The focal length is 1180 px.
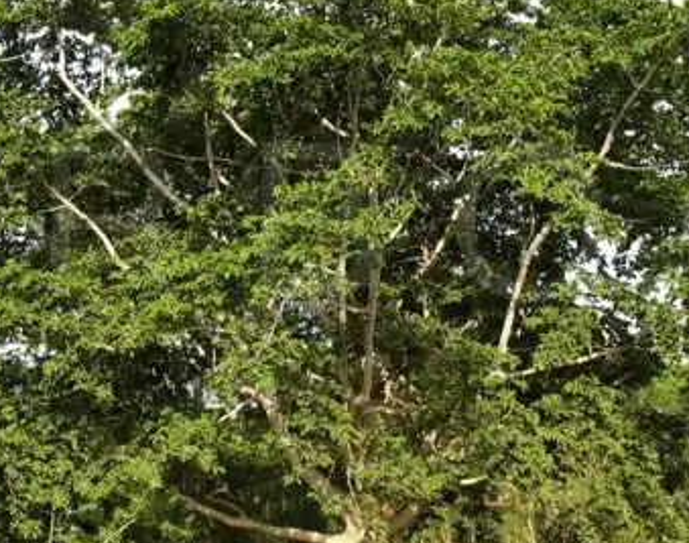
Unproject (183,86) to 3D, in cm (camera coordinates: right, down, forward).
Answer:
(-253, -291, 1852)

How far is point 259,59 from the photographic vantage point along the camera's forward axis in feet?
56.4

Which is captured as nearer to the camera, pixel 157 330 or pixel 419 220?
pixel 157 330

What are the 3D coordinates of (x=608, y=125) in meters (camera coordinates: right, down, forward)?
(4.37, -2.42, 19.30)

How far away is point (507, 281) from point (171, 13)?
24.5 ft

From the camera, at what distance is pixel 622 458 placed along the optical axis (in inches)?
698

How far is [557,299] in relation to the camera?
59.2 feet

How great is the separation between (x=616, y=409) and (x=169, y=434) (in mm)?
6926

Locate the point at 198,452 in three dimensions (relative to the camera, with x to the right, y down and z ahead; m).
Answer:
(-2.08, 2.57, 16.94)

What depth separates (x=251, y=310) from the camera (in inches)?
672

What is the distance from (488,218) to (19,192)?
26.8ft

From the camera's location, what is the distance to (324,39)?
17.2m

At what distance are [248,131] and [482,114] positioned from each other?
453 cm

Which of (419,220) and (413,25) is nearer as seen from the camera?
(413,25)

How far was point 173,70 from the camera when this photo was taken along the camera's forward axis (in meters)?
18.7

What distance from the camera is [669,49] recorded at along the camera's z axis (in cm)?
1728

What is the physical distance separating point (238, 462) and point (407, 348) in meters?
3.72

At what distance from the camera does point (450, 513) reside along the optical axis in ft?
60.0

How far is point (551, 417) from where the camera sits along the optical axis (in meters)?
18.4

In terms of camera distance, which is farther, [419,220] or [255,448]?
[419,220]

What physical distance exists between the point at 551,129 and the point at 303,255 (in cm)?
411
